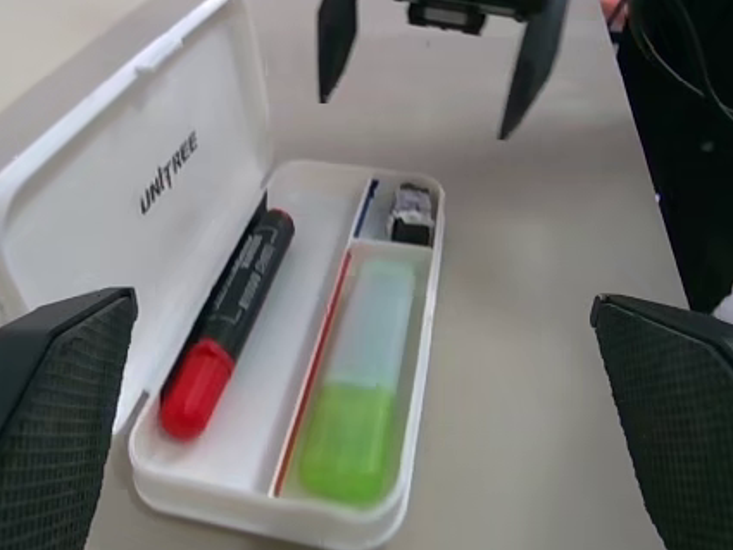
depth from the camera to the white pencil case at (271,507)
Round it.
19 cm
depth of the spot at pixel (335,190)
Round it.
35 cm
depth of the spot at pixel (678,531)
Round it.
8 cm
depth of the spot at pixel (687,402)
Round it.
8 cm
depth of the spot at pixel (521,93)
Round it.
30 cm
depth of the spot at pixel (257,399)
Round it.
24 cm
